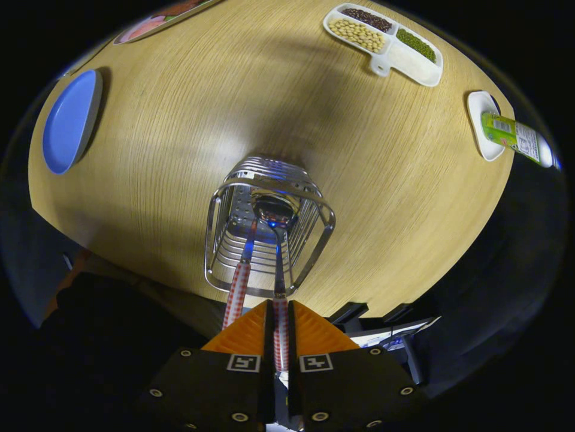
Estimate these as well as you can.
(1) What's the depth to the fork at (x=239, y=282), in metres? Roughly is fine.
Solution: about 0.13 metres
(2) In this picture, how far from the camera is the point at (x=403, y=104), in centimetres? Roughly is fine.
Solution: about 15 centimetres
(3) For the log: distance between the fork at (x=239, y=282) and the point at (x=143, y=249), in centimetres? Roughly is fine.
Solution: about 23 centimetres
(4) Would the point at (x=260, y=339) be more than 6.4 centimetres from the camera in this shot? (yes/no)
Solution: yes
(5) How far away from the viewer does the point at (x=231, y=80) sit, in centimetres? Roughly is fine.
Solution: about 14 centimetres
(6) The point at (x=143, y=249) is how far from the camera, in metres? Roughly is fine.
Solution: about 0.25 metres
